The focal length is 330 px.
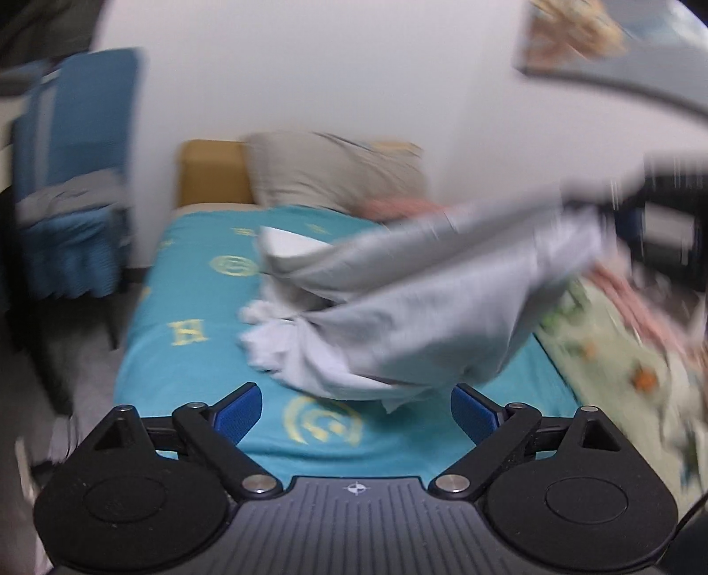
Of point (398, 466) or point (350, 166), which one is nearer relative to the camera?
point (398, 466)

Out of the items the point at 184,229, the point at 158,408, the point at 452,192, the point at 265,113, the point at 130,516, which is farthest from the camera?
the point at 452,192

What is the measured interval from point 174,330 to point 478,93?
144.3 centimetres

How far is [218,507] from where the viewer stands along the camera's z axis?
0.162ft

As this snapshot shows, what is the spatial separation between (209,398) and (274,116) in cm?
105.8

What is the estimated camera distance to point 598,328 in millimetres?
501

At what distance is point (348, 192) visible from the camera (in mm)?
1026

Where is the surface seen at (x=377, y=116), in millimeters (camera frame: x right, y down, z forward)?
(80, -770, 1153)

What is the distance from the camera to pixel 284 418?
0.295 metres

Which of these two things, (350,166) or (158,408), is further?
(350,166)

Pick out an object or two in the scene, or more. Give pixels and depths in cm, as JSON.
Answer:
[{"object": "teal bedsheet", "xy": [199, 354], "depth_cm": 35.0}]

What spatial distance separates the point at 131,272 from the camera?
1.060m

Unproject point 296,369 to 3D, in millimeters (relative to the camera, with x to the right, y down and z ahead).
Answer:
(-62, 61, 326)

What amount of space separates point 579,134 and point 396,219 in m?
0.704

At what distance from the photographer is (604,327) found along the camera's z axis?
0.498 metres

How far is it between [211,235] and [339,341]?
0.499 metres

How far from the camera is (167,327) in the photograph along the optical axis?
0.378 m

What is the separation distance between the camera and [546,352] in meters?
0.577
